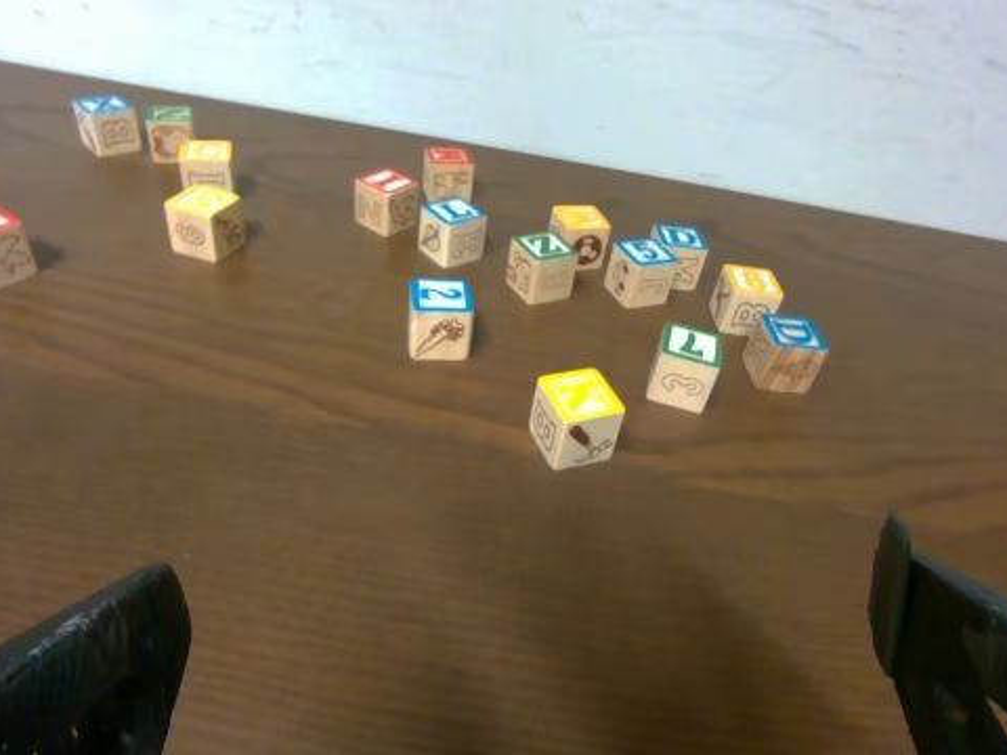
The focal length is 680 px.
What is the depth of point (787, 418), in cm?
35.5
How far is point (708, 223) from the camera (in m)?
0.528
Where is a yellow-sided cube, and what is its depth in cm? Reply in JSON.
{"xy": [577, 410], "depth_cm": 29.1}
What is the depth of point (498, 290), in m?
0.410
